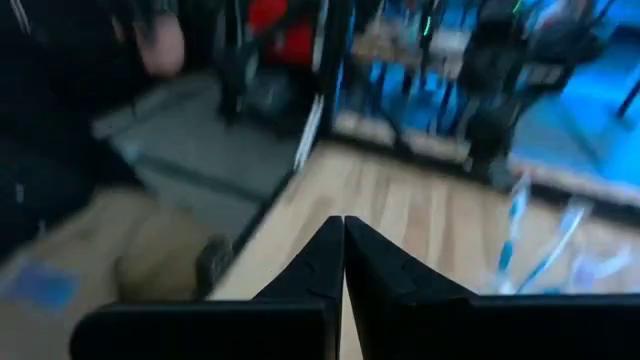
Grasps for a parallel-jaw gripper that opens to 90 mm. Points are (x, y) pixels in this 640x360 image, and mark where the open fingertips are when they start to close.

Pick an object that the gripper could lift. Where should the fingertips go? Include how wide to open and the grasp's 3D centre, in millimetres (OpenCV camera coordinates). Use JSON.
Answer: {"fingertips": [[189, 266], [238, 255]], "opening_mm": 64, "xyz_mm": [-139, 113, 438]}

